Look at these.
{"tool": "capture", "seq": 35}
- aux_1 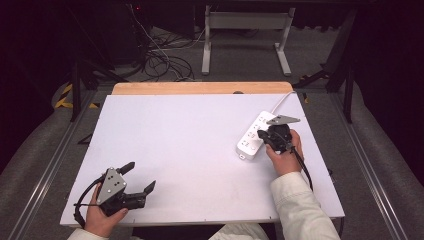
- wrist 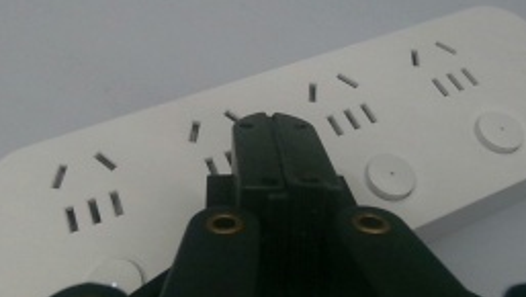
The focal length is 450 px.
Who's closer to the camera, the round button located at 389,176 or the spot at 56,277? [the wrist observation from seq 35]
The spot at 56,277.
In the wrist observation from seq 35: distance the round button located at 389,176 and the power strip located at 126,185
3in.
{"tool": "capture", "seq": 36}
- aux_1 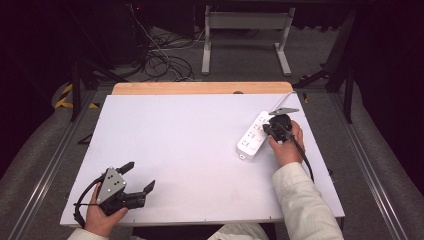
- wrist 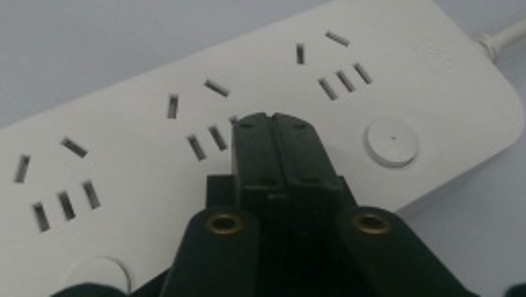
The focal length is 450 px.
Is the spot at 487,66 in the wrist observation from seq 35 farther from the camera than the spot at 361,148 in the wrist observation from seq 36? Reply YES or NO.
YES.
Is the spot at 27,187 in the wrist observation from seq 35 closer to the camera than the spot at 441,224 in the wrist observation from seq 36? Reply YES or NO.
YES.
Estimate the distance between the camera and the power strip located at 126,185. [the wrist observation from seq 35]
5in.
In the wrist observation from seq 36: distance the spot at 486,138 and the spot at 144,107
4in.
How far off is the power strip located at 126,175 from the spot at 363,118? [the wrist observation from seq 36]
3in.
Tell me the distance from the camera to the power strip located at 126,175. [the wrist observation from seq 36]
4in.
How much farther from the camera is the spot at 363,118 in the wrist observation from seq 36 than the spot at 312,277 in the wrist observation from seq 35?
2in.
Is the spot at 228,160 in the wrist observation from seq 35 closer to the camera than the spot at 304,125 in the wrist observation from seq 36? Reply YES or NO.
NO.
